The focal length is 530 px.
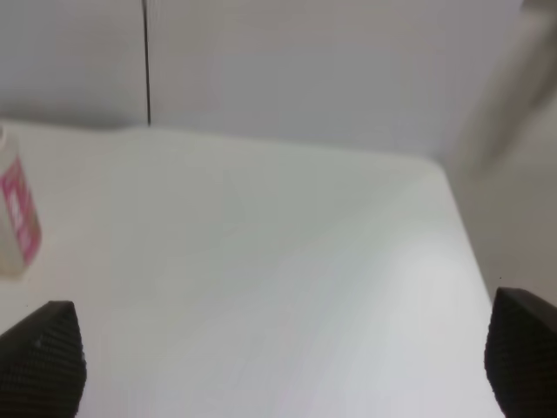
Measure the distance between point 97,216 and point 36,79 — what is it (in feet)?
0.666

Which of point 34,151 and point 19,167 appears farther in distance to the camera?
point 34,151

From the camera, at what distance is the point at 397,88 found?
0.630 metres

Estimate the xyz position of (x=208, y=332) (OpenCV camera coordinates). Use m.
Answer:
(-0.061, 0.104, 0.453)

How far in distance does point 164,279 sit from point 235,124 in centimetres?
25.1

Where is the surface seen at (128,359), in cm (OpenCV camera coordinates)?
(-12.0, 11.8, 42.0)

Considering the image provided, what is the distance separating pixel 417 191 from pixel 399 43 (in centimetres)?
18.2

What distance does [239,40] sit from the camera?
0.581 m

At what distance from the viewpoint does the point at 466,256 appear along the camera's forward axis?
0.590 m

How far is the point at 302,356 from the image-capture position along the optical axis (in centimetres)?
45.2

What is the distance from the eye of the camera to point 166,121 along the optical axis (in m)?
0.659

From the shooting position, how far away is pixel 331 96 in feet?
2.086

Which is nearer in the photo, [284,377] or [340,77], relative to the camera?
[284,377]

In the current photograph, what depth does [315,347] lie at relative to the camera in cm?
46.2

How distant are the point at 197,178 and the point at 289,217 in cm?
11.5

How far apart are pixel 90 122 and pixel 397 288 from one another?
417mm

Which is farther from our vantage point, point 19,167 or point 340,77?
point 340,77

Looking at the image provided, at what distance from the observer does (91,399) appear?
1.281ft

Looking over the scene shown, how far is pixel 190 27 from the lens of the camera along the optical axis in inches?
22.47

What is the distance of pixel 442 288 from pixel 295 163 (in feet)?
0.766

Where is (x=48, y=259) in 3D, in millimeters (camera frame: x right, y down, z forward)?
(-208, 45, 478)
